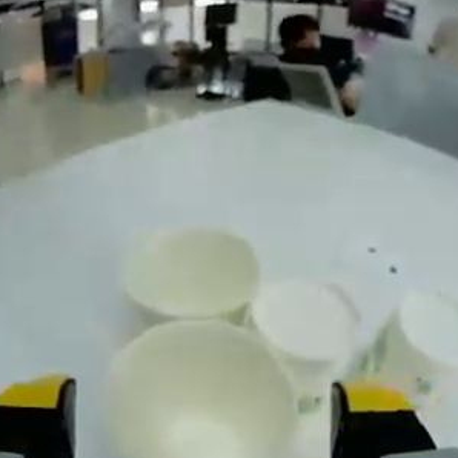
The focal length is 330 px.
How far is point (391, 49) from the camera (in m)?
0.66
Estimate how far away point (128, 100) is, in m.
4.55
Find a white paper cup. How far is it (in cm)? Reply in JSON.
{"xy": [185, 274], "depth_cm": 16.6}
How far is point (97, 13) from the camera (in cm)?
452.8
